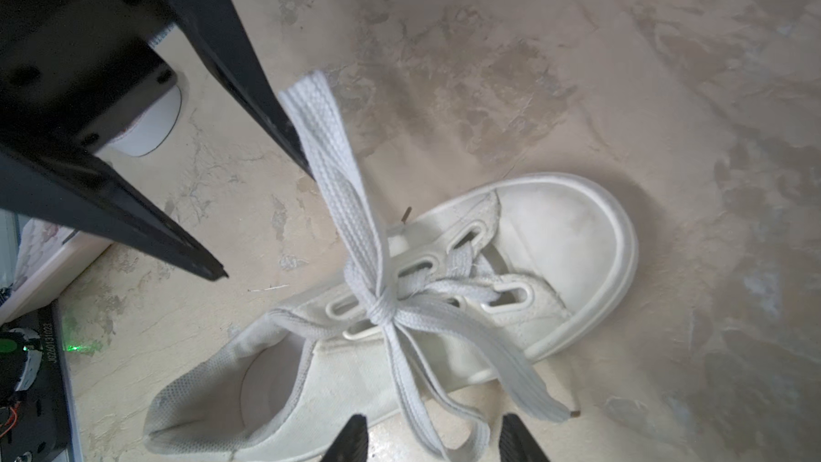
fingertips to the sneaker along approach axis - 6.0 centimeters
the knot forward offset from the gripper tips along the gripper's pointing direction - 4.6 centimeters
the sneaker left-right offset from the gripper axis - 1.3 centimeters to the right
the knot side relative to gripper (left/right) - left
